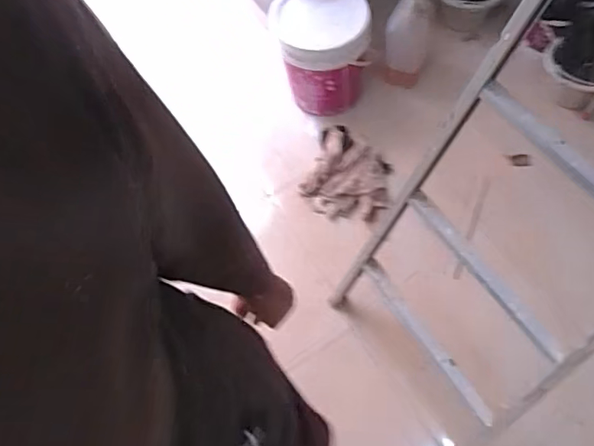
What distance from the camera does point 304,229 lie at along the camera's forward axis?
5.244 feet

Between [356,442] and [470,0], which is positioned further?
[470,0]

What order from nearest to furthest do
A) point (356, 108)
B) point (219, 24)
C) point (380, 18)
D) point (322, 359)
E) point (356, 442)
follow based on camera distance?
point (356, 442), point (322, 359), point (356, 108), point (380, 18), point (219, 24)

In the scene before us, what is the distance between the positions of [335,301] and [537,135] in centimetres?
87.2

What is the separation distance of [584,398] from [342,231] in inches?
31.21

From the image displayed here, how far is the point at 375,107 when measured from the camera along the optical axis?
1.74 metres

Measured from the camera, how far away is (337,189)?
5.204 feet

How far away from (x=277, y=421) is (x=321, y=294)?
98.5 centimetres

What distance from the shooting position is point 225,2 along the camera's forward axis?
2.13 metres

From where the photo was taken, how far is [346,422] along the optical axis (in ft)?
4.05

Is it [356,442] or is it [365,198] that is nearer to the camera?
[356,442]

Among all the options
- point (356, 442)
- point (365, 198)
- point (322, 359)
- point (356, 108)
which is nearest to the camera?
point (356, 442)

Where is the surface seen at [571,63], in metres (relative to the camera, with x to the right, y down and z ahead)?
(0.863, -0.499, 1.508)

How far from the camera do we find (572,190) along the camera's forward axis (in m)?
1.42

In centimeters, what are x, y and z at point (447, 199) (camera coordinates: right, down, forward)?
(48.3, -7.6, 160.8)

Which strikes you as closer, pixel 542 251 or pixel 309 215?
pixel 542 251

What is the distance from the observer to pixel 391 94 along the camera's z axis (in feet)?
5.71

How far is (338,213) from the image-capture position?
1.58 m

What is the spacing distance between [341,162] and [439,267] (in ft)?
1.49

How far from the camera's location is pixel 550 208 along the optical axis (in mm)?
1442

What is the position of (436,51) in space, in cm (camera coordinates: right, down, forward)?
(51.2, -62.6, 179.9)

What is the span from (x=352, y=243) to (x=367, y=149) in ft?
0.99

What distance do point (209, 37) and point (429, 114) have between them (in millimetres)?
1211
